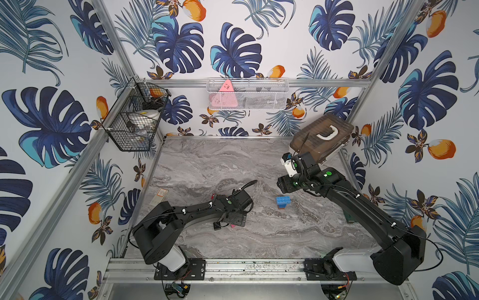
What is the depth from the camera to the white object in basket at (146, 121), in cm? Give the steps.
Physical size ≈ 11.0 cm
Opposite edges: (133, 121), (159, 121)
Size in the image = 159 - 133 = 26 px
Focal length ≈ 190 px
Depth = focal length · physical size / size in the image = 190 · 11.0 / 26 = 80.4 cm
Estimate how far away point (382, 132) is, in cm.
88.9
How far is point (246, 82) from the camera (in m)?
0.93
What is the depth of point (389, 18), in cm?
75.4
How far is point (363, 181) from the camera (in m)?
1.03
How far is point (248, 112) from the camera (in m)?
1.14
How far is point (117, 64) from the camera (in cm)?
83.9
